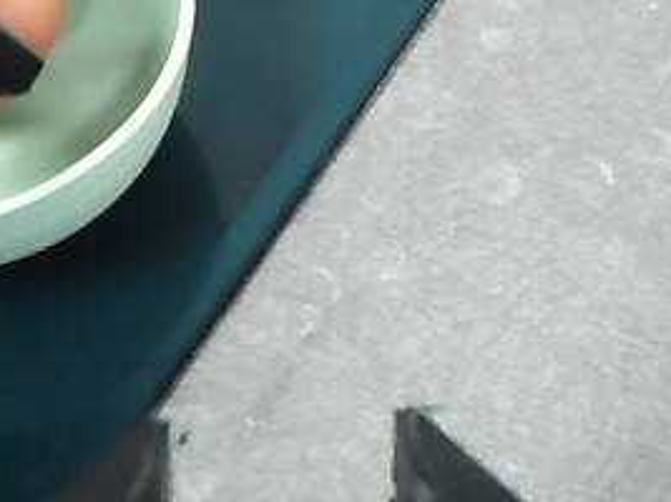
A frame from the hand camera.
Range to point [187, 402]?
0.299 metres
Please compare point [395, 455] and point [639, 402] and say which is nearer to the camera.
Point [395, 455]
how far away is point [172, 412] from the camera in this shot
0.297 metres
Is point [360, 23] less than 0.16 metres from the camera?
No
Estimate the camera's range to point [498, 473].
0.291 metres
